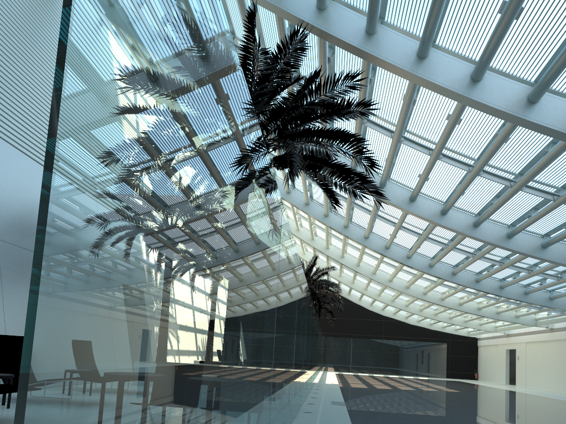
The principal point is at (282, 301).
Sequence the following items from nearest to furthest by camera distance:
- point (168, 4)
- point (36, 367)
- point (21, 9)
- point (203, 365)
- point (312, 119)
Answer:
point (36, 367), point (168, 4), point (203, 365), point (312, 119), point (21, 9)

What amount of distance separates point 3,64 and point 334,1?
845 cm

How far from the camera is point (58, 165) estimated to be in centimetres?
96

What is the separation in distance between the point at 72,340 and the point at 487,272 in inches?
738

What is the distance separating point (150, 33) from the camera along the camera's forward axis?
54.7 inches

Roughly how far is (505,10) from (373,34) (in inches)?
92.3

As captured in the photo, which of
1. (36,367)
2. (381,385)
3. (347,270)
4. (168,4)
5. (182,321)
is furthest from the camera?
(347,270)

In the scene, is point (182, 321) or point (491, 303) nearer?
point (182, 321)

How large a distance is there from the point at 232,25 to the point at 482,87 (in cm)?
648

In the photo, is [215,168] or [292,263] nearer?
[215,168]

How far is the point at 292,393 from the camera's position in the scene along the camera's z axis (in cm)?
761

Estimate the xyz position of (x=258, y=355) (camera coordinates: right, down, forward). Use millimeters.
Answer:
(-193, 421, 3775)

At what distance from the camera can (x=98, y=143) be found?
1120 mm

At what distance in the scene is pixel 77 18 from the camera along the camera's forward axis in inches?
39.7

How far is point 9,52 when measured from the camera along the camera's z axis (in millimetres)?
12111

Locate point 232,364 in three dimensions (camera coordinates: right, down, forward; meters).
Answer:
(-0.29, 0.36, 2.80)

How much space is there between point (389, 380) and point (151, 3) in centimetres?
2772

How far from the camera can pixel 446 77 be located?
310 inches

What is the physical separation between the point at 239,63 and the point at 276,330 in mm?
2856

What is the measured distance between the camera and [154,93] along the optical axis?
1.44 metres

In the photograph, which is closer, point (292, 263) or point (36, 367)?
point (36, 367)

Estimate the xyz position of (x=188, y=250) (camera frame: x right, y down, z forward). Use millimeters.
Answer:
(-362, -197, 1849)

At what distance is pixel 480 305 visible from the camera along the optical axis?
25.2 m
